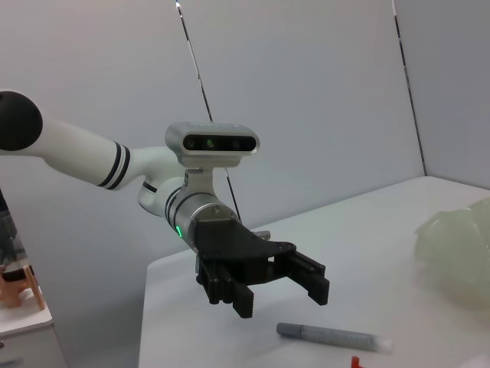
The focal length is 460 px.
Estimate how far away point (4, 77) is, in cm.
80.5
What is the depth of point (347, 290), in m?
0.576
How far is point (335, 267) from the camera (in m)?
0.648
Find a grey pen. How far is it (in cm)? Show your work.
Pixel: (329, 336)
Edges: (276, 328), (392, 346)
Apparent size = √((392 - 276)² + (346 - 328)²) = 117 px
Actual size ≈ 12.5 cm
Depth = focal length × actual size / apparent size = 460 × 12.5 / 117 = 49.1 cm
